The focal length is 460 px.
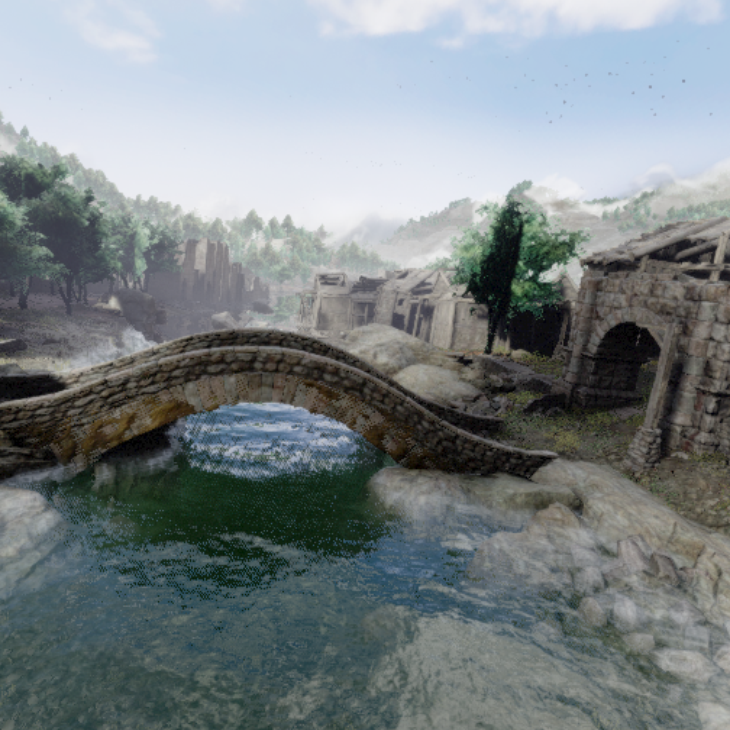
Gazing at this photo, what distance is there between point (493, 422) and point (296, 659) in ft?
44.0

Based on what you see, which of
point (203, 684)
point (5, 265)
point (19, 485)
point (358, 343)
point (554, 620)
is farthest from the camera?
point (358, 343)

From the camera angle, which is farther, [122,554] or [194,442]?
[194,442]

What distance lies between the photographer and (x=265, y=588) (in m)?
11.1

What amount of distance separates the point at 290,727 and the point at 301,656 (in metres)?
1.42

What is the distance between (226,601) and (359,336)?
125 ft

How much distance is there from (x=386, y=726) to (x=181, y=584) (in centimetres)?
548

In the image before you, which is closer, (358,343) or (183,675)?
(183,675)

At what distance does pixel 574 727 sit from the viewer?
8.10 meters

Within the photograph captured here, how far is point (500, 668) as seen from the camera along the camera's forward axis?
9276 mm

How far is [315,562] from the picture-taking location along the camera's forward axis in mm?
12236

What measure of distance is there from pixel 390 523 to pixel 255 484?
5.10 metres

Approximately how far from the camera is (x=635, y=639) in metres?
9.81

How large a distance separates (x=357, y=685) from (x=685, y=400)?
14674 mm

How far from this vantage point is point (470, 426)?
20062mm

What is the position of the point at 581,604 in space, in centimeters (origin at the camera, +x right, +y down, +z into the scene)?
(475, 526, 1057)

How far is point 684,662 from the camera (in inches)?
355

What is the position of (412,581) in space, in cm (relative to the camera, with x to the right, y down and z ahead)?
(114, 532, 1168)

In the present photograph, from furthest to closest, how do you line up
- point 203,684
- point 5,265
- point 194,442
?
point 5,265 > point 194,442 > point 203,684

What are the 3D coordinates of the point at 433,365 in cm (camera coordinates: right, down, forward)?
(470, 2, 3217)

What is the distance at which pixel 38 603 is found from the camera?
9.53m

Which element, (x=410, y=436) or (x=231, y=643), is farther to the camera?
(x=410, y=436)

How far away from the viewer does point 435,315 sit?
5056cm
